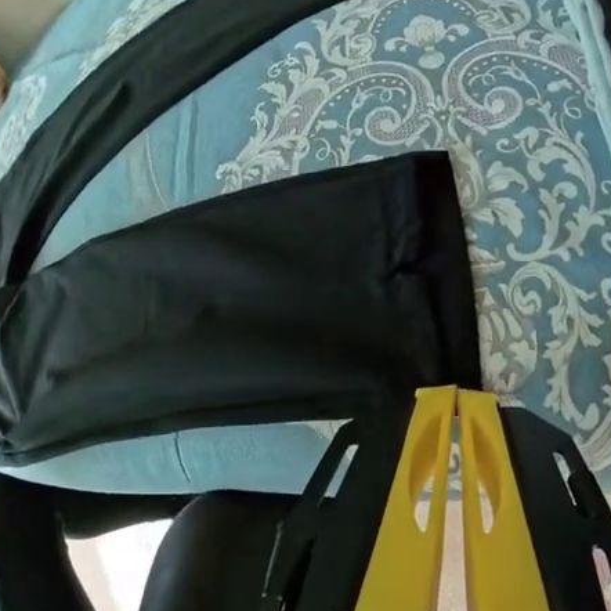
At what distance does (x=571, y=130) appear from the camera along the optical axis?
230 mm

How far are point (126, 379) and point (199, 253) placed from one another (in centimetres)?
14.8

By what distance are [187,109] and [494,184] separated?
34.1cm

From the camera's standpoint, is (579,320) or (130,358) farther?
(130,358)

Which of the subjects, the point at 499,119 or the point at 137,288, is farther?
the point at 137,288

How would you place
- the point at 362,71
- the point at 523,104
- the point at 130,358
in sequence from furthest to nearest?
the point at 130,358 > the point at 362,71 > the point at 523,104

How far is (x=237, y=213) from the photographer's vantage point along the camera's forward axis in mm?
351

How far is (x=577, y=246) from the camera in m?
0.215

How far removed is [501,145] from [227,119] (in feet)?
0.859

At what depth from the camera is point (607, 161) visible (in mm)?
215

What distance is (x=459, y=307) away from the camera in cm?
24.6

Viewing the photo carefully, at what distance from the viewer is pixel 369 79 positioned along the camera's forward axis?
1.036 feet

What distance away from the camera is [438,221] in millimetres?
263

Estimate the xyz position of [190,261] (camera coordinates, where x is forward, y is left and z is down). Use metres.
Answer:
(0.369, 0.107, -0.042)

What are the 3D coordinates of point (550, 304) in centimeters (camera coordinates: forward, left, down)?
(21.7, -15.5, -0.7)

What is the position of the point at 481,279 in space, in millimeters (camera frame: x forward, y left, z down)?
(243, -114, -21)

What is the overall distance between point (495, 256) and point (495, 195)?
46mm

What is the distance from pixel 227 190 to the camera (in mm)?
367

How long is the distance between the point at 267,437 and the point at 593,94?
1.204 feet

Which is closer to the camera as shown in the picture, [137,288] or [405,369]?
[405,369]

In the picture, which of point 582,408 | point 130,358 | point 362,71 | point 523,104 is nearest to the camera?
point 582,408

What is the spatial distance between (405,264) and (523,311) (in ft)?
0.285

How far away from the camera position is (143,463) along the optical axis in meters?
0.380
